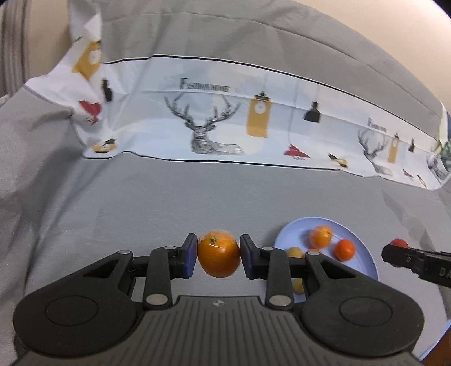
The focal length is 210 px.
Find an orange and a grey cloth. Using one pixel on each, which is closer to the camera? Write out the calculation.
Orange: at (218, 258), depth: about 13.2 cm
Grey cloth: at (197, 196), depth: about 36.5 cm
Depths: 13.2 < 36.5
Closer to the camera: orange
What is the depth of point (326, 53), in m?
0.452
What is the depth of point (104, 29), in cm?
34.7
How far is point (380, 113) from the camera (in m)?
0.551
